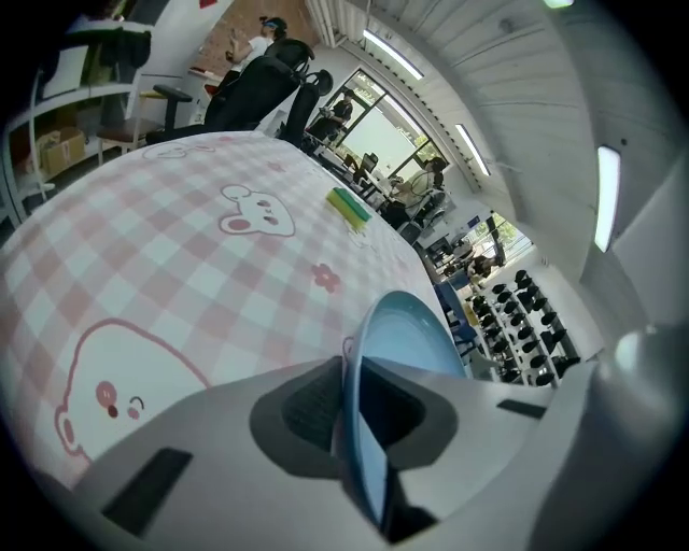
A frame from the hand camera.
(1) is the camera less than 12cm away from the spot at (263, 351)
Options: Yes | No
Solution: Yes
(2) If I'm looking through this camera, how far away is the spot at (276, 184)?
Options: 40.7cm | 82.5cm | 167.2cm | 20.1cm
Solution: 20.1cm
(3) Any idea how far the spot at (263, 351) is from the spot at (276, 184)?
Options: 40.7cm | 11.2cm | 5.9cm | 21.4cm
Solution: 21.4cm
